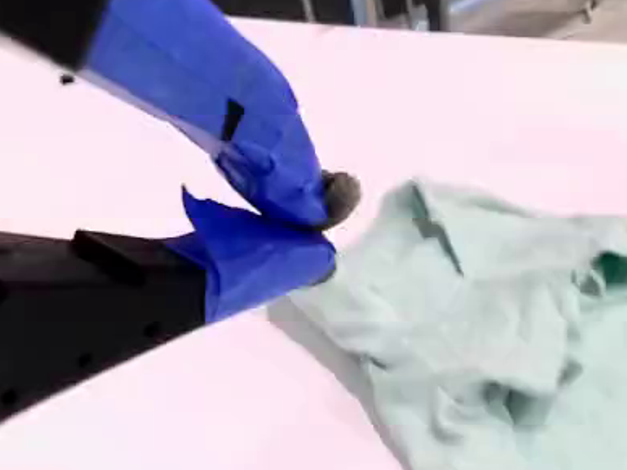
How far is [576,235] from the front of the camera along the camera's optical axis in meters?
0.24

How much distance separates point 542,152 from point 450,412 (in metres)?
0.18

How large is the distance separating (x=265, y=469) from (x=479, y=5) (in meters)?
1.96

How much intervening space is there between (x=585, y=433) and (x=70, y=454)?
182 mm

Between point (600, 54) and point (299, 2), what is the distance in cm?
135.1

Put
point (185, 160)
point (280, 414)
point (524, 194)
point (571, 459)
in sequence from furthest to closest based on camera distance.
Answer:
1. point (185, 160)
2. point (524, 194)
3. point (280, 414)
4. point (571, 459)

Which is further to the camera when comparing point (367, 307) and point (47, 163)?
point (47, 163)

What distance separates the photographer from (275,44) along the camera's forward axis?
0.62 m

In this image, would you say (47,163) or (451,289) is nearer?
(451,289)

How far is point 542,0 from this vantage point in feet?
6.59

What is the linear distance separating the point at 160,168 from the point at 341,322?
24.5cm

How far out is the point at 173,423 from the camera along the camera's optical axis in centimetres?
23.6

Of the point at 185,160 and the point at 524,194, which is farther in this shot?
the point at 185,160

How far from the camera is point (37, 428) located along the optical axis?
0.842ft

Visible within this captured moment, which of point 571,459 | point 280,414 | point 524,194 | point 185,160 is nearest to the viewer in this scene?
point 571,459

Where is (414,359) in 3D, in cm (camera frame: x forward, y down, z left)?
(21.5, 4.3, -3.5)

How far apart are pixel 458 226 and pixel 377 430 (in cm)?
10.1

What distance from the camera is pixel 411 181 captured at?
30.3cm

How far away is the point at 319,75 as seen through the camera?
1.694ft

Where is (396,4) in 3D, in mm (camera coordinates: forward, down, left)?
(1739, -619, -226)

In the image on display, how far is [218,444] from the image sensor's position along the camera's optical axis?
8.66 inches

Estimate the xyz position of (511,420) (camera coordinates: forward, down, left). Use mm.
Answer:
(189, 57, -61)

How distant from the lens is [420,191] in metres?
0.29
